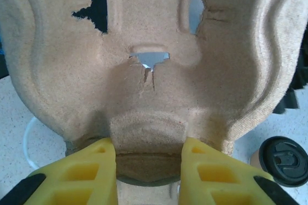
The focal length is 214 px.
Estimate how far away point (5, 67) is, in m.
0.576
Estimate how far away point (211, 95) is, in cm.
9.3
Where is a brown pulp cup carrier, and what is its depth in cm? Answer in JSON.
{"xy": [145, 40], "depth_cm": 11.4}
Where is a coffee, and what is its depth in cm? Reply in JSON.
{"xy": [285, 160], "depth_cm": 38.3}
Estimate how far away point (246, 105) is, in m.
0.081
